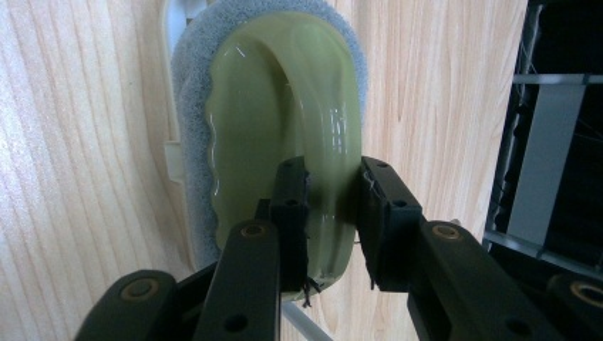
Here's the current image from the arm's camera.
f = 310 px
Prompt: Tell me how far into the scene the scrubbing brush located at (285, 121) sits, measured from the camera. Answer in cm. If it isn't there, say N/A.
Response: Relative to the camera, the scrubbing brush located at (285, 121) sits at a depth of 10.2 cm.

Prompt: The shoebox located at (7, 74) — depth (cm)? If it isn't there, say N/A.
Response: N/A

Prompt: What's the depth to pixel (396, 280) (cm)?
Response: Pixel (396, 280) lies at roughly 8.1 cm from the camera.

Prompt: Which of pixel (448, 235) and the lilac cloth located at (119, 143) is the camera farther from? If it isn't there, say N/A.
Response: N/A

